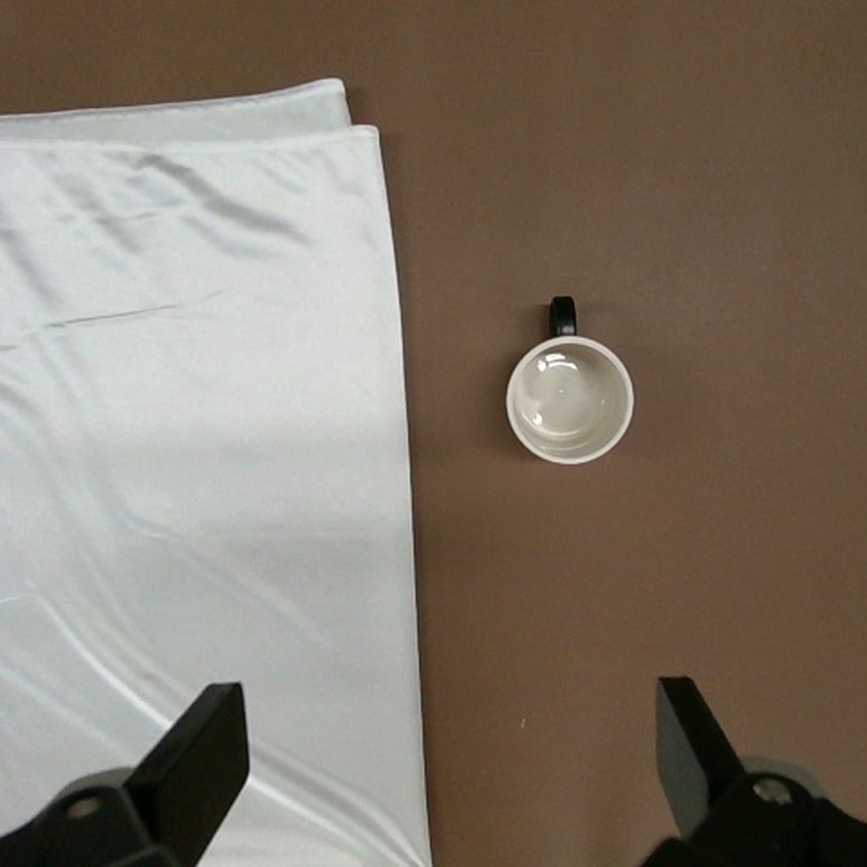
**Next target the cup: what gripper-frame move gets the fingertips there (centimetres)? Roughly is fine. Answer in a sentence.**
Using the gripper's own axes, the move from the fingertips to the cup is 8 cm right, 5 cm up and 44 cm forward.

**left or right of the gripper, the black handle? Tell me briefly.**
The black handle lies to the gripper's right.

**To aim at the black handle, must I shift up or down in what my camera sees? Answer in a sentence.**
Seen from the hand camera, aiming at the black handle calls for a shift up.

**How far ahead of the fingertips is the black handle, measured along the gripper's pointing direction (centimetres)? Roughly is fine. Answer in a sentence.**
Along the gripper's pointing direction, the black handle lies ahead of the fingertips by 41 cm.

